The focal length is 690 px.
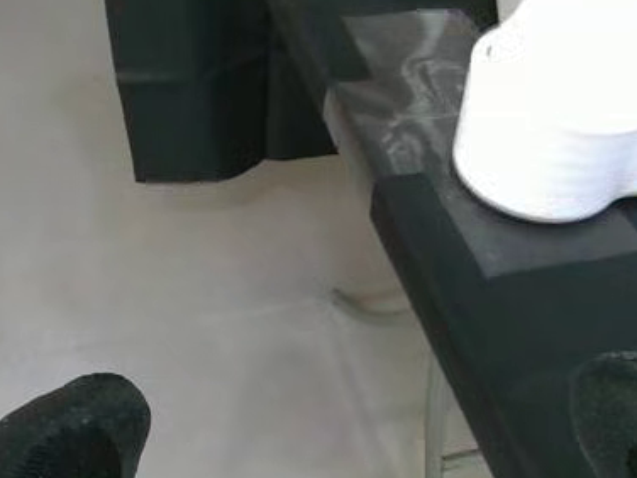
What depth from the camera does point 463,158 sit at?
240 millimetres

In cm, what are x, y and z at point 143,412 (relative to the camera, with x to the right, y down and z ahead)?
(-2.4, 2.4, 9.7)

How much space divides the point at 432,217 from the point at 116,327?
34.80 inches

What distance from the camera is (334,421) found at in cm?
94.2

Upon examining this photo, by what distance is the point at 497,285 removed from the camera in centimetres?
21.5

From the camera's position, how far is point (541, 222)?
23.2 centimetres

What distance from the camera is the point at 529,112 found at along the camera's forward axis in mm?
213

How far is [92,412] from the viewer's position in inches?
3.19

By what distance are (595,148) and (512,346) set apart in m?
0.064

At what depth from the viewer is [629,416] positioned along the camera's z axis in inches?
3.32

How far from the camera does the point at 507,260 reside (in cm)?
22.2

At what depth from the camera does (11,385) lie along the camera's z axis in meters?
0.956

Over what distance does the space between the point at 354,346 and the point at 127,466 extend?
38.01 inches

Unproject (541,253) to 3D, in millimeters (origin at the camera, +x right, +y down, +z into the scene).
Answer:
(71, 5, 223)

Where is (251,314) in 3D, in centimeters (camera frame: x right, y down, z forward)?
(-10.0, 11.8, 107.6)
